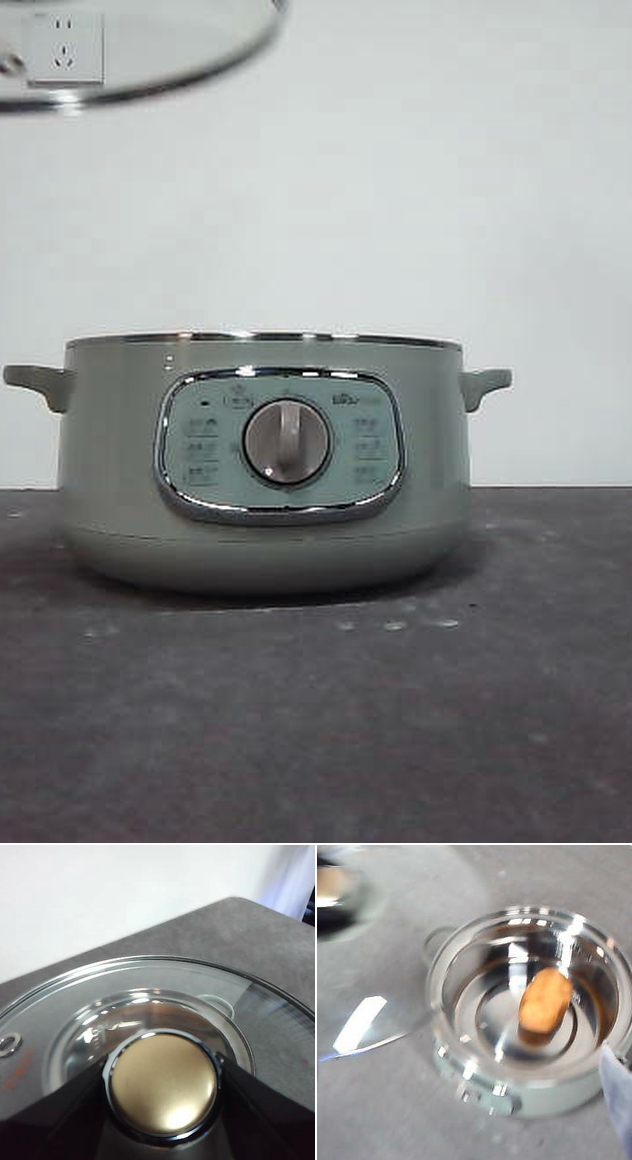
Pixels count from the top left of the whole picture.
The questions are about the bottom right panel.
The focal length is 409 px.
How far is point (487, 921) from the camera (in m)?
0.52
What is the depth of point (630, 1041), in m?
0.43
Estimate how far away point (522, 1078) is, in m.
0.41
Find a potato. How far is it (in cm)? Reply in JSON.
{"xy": [544, 1002], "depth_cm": 49.2}
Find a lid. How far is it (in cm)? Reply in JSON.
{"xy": [379, 937], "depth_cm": 69.6}
